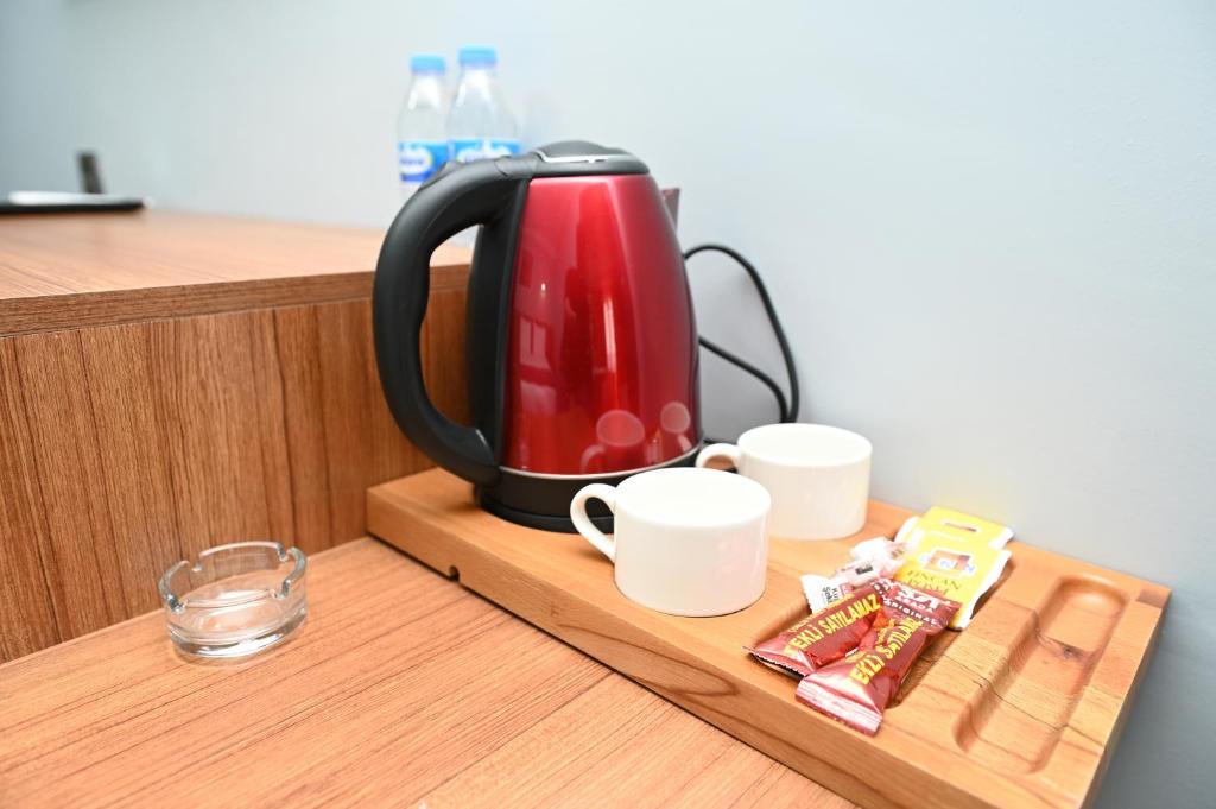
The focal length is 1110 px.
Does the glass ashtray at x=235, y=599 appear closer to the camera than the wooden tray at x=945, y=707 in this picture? No
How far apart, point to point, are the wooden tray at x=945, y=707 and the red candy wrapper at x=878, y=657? 4 cm
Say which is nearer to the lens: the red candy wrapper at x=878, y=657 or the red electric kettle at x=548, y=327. The red candy wrapper
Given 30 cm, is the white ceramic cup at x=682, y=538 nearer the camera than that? No
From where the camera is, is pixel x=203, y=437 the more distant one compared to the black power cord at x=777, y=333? No
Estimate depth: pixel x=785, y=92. 74 cm
